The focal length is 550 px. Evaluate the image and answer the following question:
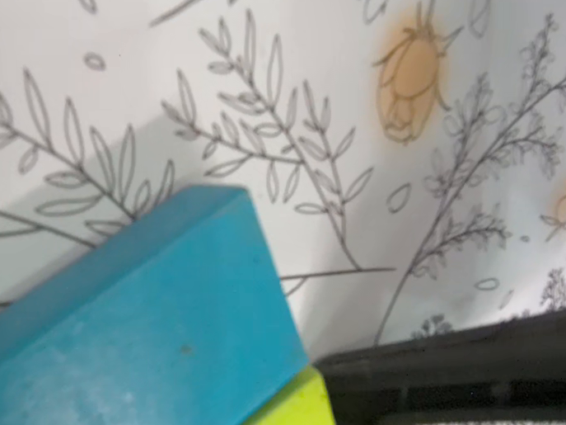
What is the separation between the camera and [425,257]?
127 millimetres

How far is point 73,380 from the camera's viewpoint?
0.061m

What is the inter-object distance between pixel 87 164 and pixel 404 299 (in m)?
0.075

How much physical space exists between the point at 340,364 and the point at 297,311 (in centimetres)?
1.2

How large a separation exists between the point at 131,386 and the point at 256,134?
0.045 meters

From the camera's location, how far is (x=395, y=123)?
4.59 inches

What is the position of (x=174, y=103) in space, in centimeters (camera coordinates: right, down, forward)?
(-1.7, -1.5, 8.4)

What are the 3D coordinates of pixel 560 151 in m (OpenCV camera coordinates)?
(0.064, -0.012, 0.157)

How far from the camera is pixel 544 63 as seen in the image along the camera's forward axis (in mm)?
149

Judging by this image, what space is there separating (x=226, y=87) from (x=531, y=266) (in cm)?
10.0

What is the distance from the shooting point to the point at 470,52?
5.10 inches

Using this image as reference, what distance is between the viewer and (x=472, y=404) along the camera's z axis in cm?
9.2

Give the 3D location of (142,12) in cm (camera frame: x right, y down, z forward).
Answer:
(-2.0, -2.6, 7.9)

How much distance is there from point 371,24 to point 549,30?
0.188 feet

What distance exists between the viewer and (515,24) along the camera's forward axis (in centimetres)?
13.9

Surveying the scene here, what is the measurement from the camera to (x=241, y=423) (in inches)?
3.17

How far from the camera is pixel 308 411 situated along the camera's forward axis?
8.7cm
